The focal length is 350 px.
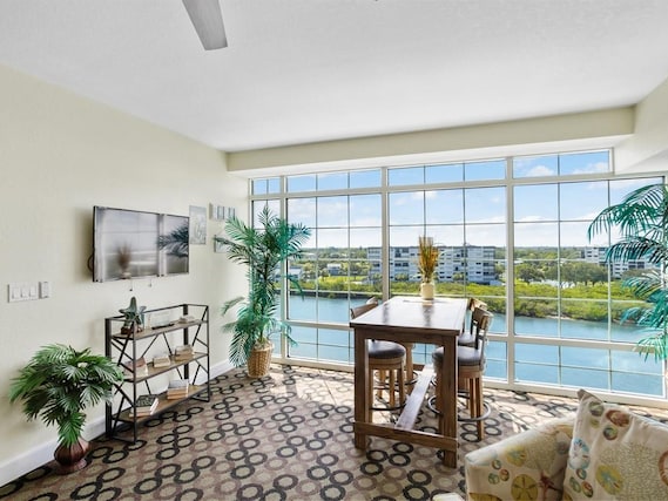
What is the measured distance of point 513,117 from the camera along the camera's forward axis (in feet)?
10.9

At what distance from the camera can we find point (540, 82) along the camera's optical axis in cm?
263

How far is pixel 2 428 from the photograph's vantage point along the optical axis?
7.73 feet

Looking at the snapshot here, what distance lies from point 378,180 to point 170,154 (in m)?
2.36

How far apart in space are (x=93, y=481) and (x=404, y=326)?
7.54ft

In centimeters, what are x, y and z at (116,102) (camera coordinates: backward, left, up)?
(-299, 184, 126)

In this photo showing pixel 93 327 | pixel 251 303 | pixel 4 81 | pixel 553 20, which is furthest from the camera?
pixel 251 303

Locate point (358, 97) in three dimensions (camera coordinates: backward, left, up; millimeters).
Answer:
(-2920, -207, 1275)

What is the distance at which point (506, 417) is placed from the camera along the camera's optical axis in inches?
122

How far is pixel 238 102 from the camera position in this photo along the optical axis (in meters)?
3.00

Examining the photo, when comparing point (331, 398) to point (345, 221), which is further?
point (345, 221)

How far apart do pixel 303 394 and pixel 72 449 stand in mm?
1919

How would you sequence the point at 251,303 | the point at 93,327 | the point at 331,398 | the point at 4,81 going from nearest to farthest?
the point at 4,81 → the point at 93,327 → the point at 331,398 → the point at 251,303

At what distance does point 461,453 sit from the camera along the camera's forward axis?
2.55 metres

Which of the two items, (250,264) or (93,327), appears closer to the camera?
(93,327)

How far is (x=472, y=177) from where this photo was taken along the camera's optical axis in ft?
12.9

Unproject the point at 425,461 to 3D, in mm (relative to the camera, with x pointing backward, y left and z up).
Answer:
(-2477, -651, -1501)

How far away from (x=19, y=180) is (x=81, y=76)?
2.80 ft

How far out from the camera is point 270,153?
4.31 meters

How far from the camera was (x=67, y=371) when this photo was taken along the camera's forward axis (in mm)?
2294

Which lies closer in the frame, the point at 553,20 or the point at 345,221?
the point at 553,20

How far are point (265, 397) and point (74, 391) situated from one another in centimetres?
172

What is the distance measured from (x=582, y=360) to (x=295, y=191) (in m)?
3.80
